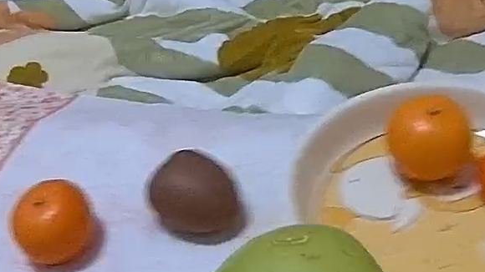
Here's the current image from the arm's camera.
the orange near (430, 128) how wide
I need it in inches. 2.2 in.
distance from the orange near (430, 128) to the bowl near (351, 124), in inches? 2.7 in.
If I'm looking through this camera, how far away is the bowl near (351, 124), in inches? 17.3 in.
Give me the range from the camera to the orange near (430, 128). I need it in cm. 38.7 cm.
